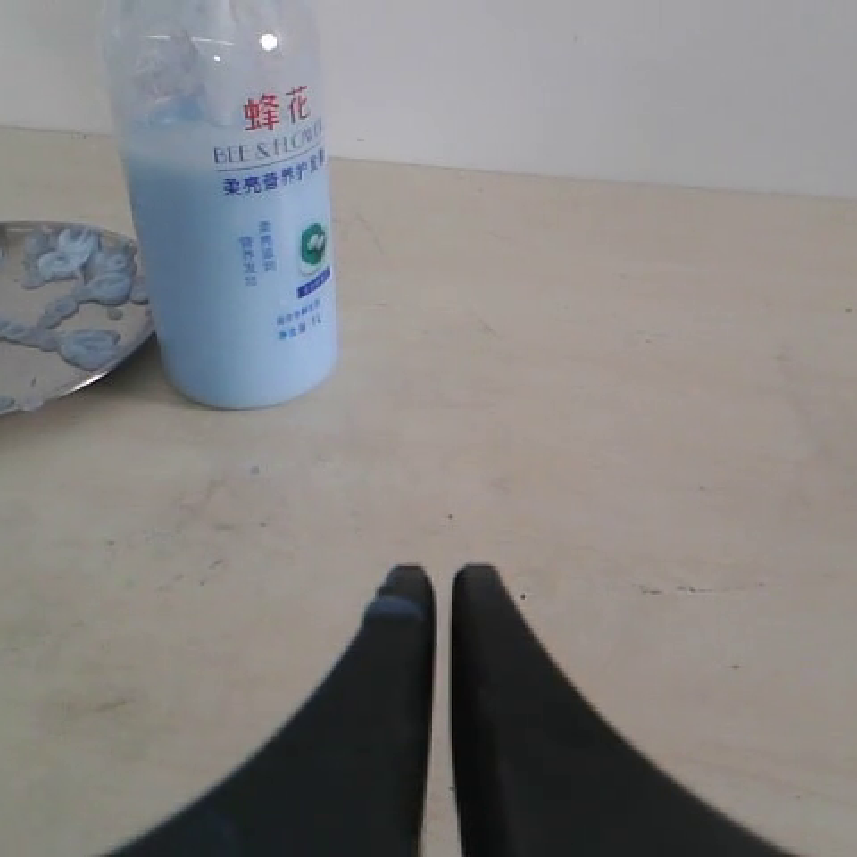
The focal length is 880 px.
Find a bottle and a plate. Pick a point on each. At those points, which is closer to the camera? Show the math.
Bottle: pixel (234, 250), depth ≈ 37.7 cm
Plate: pixel (20, 329), depth ≈ 47.5 cm
Compare the depths: 37.7 < 47.5
Answer: bottle
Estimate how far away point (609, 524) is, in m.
0.36
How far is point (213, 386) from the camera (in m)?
0.41
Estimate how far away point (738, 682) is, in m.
0.30
